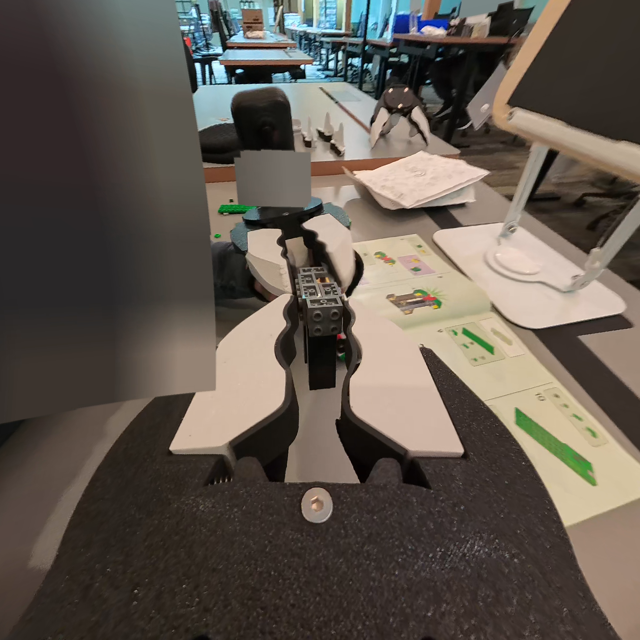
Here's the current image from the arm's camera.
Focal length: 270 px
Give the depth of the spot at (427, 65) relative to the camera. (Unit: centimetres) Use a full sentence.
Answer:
Along the camera's viewing axis, the spot at (427, 65) is 309.6 cm out.
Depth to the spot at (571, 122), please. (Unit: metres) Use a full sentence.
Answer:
Seen from the camera, the spot at (571, 122) lies at a depth of 0.283 m.
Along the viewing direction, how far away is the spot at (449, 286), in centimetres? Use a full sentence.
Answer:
In camera coordinates, the spot at (449, 286) has a depth of 34.7 cm.
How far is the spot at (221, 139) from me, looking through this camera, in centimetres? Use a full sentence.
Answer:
The spot at (221, 139) has a depth from the camera of 59.3 cm.
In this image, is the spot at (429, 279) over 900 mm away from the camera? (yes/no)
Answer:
No.
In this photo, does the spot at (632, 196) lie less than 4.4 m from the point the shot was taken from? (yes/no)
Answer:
Yes.
